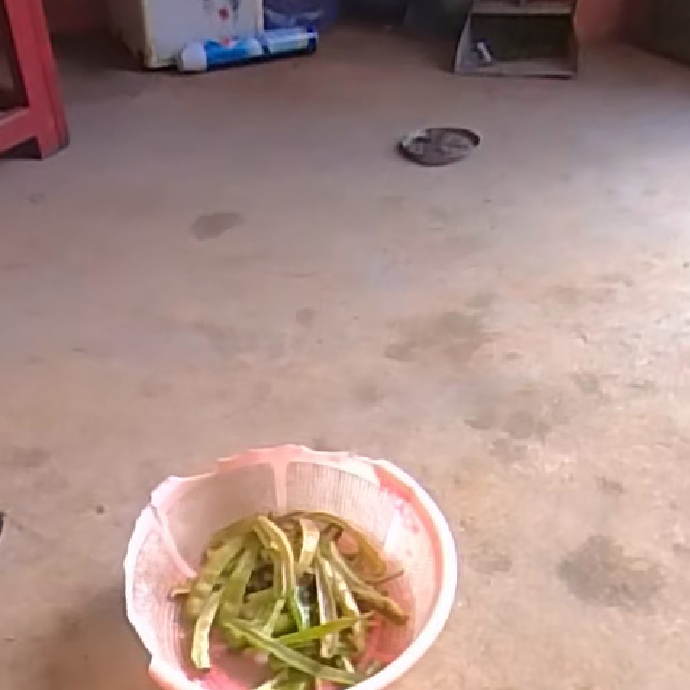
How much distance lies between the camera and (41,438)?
38.02 inches

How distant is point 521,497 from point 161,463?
16.04 inches

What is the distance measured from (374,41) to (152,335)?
125.9 centimetres

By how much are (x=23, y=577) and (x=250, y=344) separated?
16.85 inches

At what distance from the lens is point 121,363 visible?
106.5cm

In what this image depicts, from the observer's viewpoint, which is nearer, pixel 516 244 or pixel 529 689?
pixel 529 689

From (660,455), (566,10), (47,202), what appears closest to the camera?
(660,455)

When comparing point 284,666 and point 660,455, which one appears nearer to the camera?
point 284,666

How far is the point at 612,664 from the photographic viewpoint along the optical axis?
2.427 ft

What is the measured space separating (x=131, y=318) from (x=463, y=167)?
68.3 centimetres

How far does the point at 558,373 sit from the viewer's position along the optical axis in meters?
1.069

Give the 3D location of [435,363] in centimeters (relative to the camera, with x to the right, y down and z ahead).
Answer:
(11.9, 2.4, 108.7)

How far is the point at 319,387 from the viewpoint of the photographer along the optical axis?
3.424 feet

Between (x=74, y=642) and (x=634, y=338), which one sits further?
(x=634, y=338)

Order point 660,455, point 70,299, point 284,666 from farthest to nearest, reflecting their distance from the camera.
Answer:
point 70,299 → point 660,455 → point 284,666

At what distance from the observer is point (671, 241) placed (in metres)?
1.300

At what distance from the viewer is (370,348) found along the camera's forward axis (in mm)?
1096

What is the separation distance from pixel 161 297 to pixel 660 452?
0.726m

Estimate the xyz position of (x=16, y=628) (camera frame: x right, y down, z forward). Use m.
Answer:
(-0.312, 0.270, 0.767)

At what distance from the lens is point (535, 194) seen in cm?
143.5

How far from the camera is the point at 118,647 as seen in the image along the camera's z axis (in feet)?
2.465

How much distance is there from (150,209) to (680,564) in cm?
98.2

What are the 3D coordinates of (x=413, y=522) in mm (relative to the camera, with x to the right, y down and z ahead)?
(65, 168, 775)
